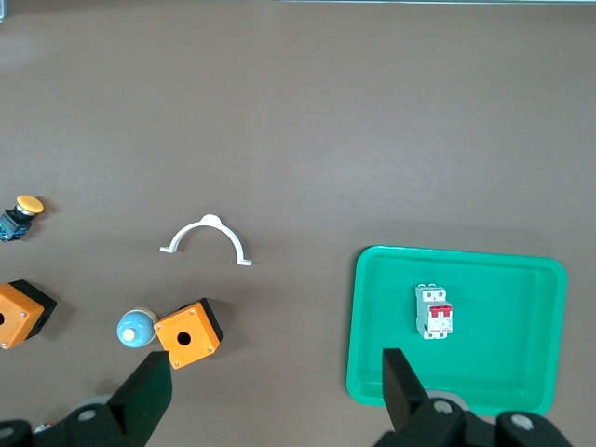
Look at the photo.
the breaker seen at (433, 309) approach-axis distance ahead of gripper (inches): 14
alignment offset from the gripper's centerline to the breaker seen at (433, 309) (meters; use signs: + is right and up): (+0.21, -0.11)
